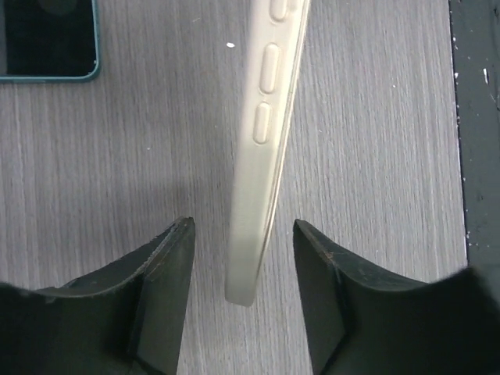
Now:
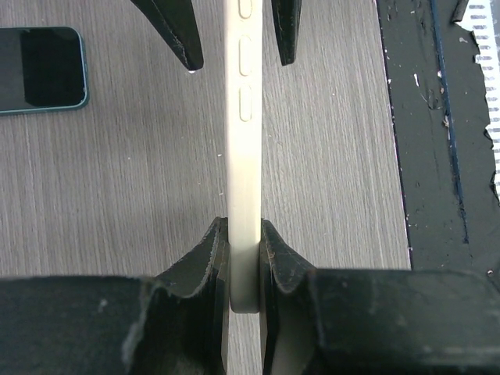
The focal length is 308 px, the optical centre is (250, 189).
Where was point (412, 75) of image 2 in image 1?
[482, 70]
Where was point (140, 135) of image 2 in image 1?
[163, 120]
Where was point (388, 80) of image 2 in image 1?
[455, 74]
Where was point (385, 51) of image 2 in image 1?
[453, 39]
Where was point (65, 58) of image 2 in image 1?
[71, 14]
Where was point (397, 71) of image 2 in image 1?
[465, 64]
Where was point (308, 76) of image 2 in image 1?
[367, 63]
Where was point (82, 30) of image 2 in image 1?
out of view
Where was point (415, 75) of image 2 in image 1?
[484, 70]
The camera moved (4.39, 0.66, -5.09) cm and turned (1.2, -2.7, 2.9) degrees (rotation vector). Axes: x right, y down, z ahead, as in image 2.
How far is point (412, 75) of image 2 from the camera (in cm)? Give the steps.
Match in image 1: (482, 70)
Lens distortion: small
Corrected for the turn = (482, 70) rotated by (-1.2, 2.7, -2.9) degrees = (497, 61)
Parallax in x = 497 - 412 = 85 px
Pixels from centre = 497 - 250 = 247 px
Depth = (focal length × move right - pixels from centre × move ahead) / parallax = (308 × 4.39 - 247 × (-5.09)) / 85 = (1352.12 - (-1257.23)) / 85 = 2609.35 / 85 = 30.7 cm
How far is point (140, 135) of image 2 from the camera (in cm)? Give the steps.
Match in image 1: (163, 120)
Lens distortion: small
Corrected for the turn = (163, 120) rotated by (-1.2, 2.7, -2.9) degrees = (176, 132)
Parallax in x = 176 - 140 = 36 px
Pixels from centre = 176 - 250 = -74 px
Depth = (focal length × move right - pixels from centre × move ahead) / parallax = (308 × 4.39 - (-74) × (-5.09)) / 36 = (1352.12 - 376.66) / 36 = 975.46 / 36 = 27.1 cm
